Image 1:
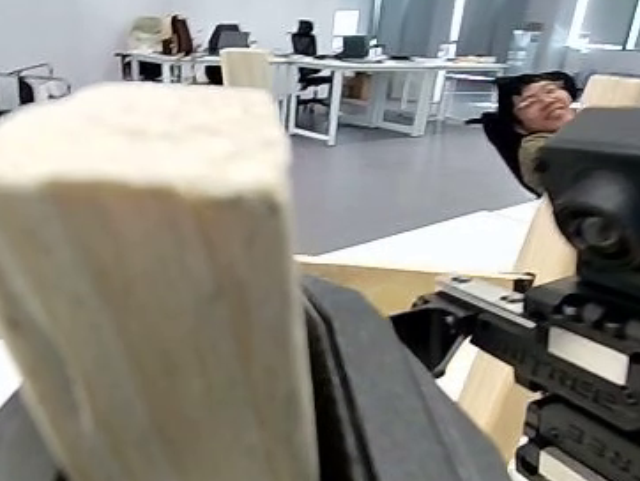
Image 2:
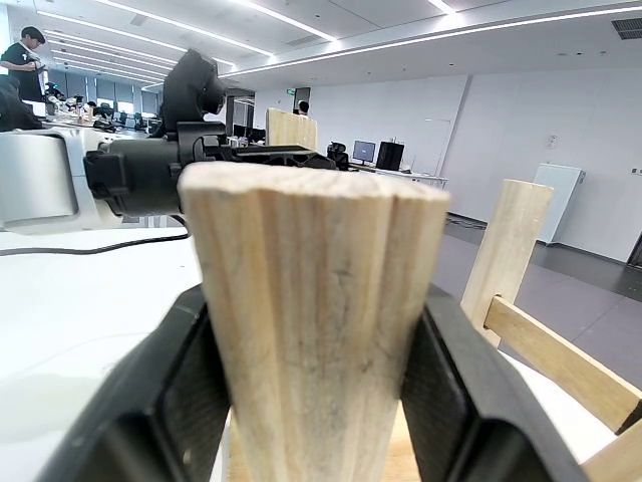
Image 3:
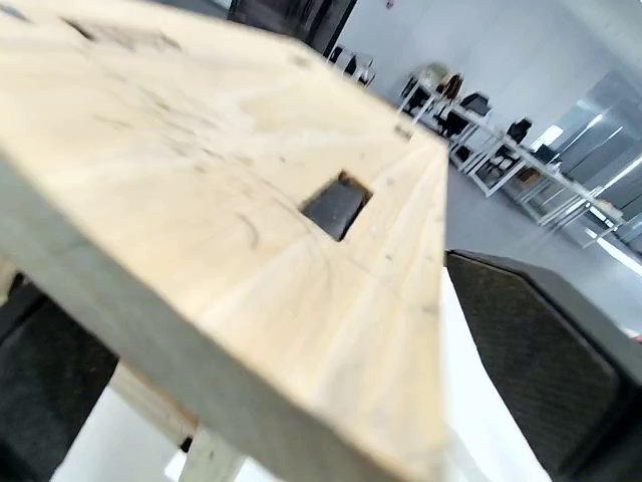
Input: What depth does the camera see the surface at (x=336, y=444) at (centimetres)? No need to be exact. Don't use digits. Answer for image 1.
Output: six centimetres
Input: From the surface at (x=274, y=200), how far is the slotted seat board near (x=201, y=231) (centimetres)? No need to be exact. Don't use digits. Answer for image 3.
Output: two centimetres
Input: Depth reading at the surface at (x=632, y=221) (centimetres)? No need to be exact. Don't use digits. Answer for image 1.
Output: sixteen centimetres
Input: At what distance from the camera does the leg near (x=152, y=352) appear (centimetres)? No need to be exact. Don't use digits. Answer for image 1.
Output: five centimetres
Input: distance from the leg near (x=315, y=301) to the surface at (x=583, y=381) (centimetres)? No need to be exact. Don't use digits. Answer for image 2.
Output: twenty-three centimetres
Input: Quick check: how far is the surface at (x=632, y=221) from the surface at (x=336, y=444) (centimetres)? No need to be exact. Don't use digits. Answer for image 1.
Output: thirteen centimetres
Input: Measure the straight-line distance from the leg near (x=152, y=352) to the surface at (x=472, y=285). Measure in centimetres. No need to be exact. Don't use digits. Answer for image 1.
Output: eighteen centimetres
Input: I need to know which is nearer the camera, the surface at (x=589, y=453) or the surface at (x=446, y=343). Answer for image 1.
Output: the surface at (x=589, y=453)
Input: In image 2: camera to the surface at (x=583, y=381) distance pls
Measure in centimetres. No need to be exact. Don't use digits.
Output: twenty centimetres
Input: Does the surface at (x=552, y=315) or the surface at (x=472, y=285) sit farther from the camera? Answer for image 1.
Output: the surface at (x=472, y=285)
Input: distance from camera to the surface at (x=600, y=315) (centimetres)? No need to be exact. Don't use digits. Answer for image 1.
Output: seventeen centimetres
